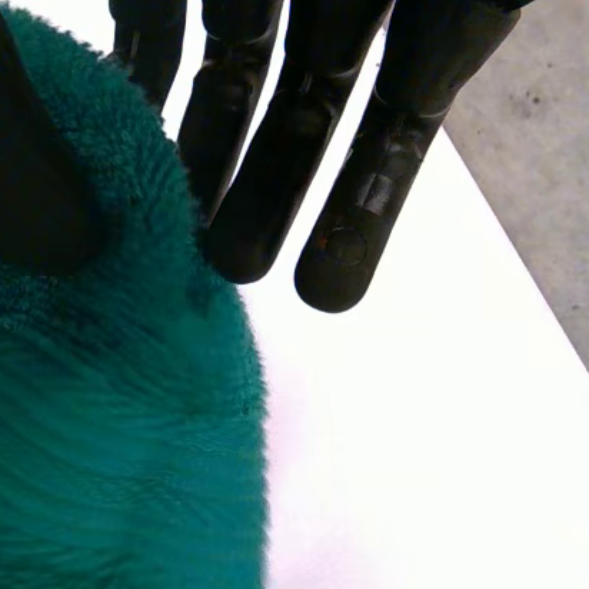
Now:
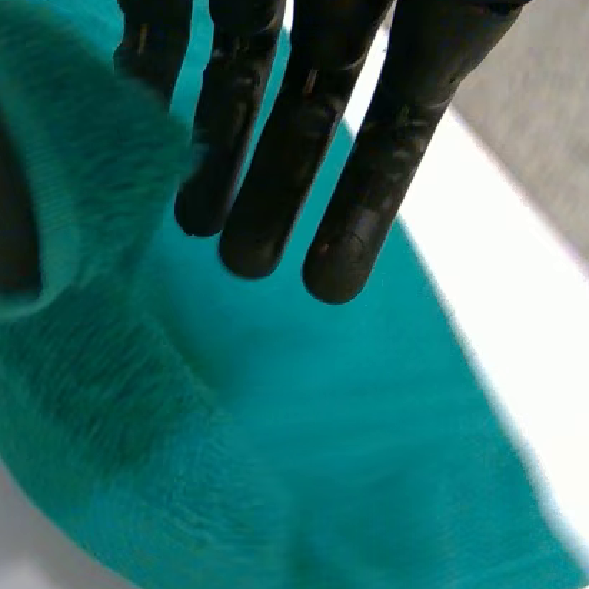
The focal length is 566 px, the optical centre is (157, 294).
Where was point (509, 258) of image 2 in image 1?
[422, 212]
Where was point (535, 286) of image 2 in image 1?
[443, 242]
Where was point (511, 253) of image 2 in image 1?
[425, 208]
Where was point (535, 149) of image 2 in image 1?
[470, 99]
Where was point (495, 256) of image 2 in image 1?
[407, 210]
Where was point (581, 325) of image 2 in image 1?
[483, 282]
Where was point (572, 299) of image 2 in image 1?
[480, 256]
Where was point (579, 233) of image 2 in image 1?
[501, 189]
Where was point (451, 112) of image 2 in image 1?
hidden
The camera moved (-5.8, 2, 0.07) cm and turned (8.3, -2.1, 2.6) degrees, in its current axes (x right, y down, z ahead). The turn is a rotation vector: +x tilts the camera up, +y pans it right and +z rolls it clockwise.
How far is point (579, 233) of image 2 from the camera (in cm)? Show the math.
In image 1: (501, 189)
Lens distortion: too large to triangulate
Depth by eye ≈ 54.1 cm
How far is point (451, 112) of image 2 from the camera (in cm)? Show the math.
In image 1: hidden, so can't triangulate
Depth by eye ≈ 59.8 cm
